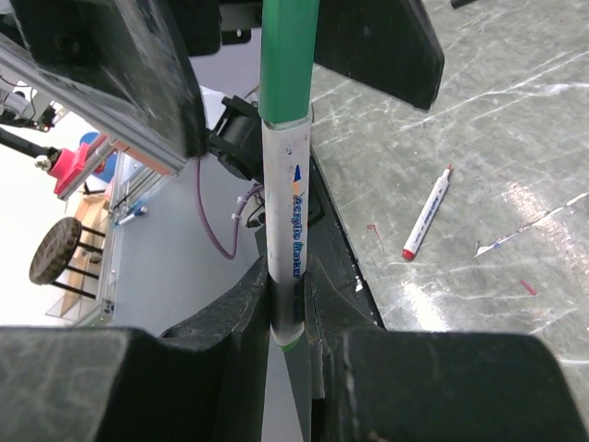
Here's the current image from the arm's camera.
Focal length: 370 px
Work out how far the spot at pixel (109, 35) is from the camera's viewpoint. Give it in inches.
3.3in
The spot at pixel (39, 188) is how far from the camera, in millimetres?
2351mm
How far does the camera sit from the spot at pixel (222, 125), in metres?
0.448m
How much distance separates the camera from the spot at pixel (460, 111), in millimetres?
416mm
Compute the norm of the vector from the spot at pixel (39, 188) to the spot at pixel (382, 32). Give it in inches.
110.6in
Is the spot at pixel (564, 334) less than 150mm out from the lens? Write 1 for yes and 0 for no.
0
